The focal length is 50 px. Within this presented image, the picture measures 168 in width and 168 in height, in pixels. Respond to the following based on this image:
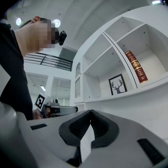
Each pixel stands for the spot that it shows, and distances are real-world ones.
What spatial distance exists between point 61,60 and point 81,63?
263.9 cm

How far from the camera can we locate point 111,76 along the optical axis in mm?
496

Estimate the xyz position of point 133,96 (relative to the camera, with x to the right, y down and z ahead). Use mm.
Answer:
(396, 104, 282)

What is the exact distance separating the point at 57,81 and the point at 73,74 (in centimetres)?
113.4

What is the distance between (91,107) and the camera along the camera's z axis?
45.8 cm

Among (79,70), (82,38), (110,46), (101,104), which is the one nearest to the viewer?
(110,46)

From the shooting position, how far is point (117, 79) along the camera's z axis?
413 millimetres

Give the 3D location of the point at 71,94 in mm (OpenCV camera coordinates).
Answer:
(-456, 365, 1803)

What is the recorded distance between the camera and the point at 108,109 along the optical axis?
0.469 meters

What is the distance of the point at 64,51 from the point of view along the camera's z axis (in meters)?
3.178

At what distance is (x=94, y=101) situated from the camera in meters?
0.333

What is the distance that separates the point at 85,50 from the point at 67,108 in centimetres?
167.3

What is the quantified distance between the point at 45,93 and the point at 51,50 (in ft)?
8.600

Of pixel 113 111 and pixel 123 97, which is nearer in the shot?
pixel 123 97

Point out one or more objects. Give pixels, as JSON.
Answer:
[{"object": "red book", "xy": [136, 67]}]

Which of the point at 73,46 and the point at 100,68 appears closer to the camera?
the point at 100,68

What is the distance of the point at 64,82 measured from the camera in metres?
2.546

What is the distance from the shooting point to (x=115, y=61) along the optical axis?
374 mm
